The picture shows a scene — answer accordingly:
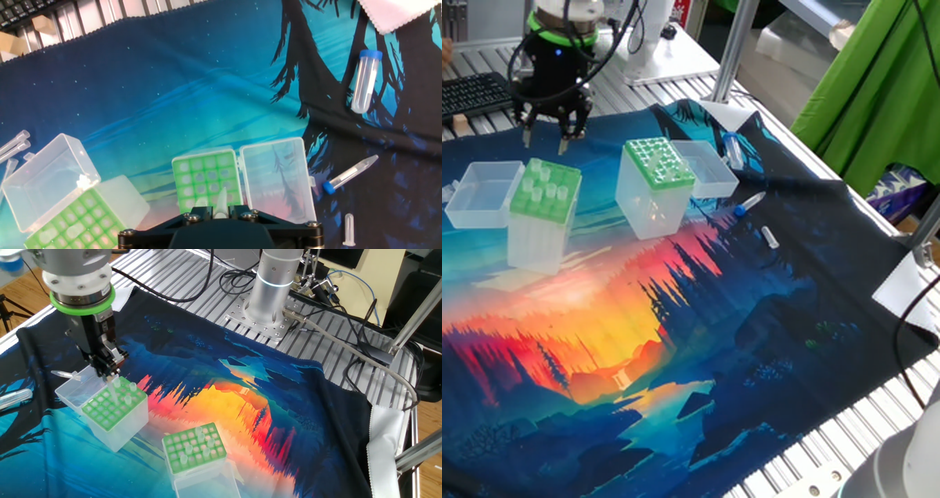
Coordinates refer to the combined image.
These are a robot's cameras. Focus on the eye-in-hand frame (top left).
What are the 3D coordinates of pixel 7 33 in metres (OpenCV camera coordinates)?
(-0.369, -0.162, 0.530)

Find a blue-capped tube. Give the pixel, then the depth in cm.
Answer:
[364,80], 52.3 cm

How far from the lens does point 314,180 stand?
1.791 feet

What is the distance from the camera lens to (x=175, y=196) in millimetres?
558

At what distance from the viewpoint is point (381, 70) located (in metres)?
0.539

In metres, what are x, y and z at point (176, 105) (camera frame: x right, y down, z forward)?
(-0.084, -0.041, 0.553)

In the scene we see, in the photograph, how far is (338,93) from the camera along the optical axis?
54.2 cm

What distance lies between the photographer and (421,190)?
54.1 cm

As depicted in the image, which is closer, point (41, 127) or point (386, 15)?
point (386, 15)

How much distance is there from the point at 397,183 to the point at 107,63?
1.798 ft

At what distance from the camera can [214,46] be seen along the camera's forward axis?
0.547 metres

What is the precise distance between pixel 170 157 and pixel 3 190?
0.254 m

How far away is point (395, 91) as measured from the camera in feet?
1.767

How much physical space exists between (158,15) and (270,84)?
231 millimetres

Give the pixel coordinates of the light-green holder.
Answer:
[72, 222]

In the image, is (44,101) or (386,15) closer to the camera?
(386,15)

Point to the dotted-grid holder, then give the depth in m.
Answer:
[204,181], 0.422 m

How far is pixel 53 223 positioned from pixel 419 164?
0.585 meters

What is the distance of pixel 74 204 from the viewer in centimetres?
42.8
